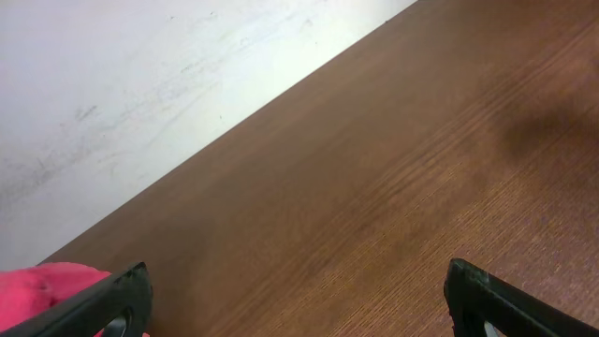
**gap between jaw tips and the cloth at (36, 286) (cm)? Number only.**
23.7

